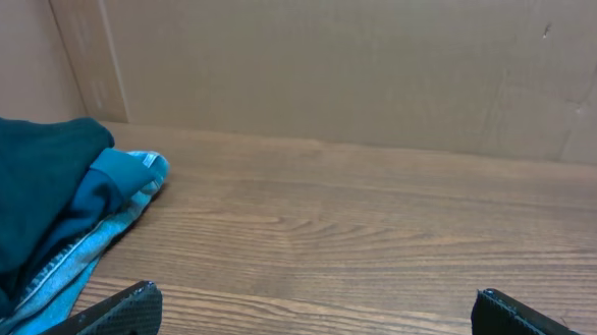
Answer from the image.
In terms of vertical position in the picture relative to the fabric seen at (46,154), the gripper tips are further down.
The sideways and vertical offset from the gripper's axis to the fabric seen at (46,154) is 231 mm to the left and 27 mm down.
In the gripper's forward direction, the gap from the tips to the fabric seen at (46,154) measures 188 mm.
